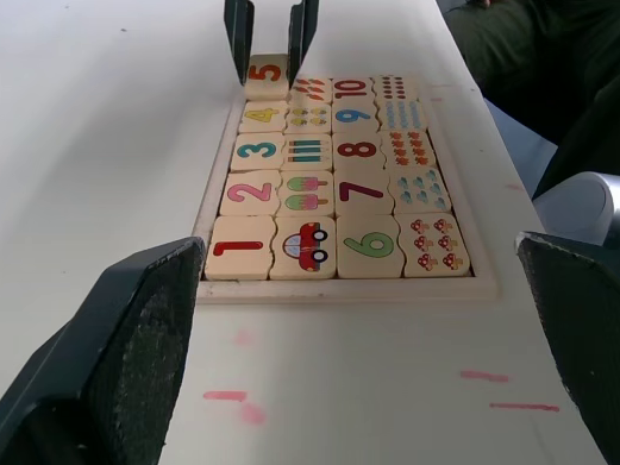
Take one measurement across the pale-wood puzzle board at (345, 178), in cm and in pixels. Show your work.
Actual size ≈ 13.2 cm
Opposite edges: (210, 178), (459, 178)
Apparent size = 459 - 210 = 249 px
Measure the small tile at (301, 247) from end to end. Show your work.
Actual size ≈ 2.8 cm
Opposite edges: (271, 247), (336, 247)
Apparent size = 336 - 271 = 65 px
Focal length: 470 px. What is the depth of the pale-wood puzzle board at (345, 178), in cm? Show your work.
Distance = focal length · actual size / apparent size = 470 · 13.2 / 249 = 24.9 cm
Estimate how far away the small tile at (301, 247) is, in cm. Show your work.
Distance = focal length · actual size / apparent size = 470 · 2.8 / 65 = 20.2 cm
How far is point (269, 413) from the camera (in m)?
0.157
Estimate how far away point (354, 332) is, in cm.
18.0
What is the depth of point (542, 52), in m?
0.968
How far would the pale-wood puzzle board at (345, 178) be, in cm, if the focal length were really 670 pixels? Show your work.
Distance = focal length · actual size / apparent size = 670 · 13.2 / 249 = 35.5 cm
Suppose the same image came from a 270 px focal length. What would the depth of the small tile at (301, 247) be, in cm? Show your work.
Distance = focal length · actual size / apparent size = 270 · 2.8 / 65 = 11.6 cm
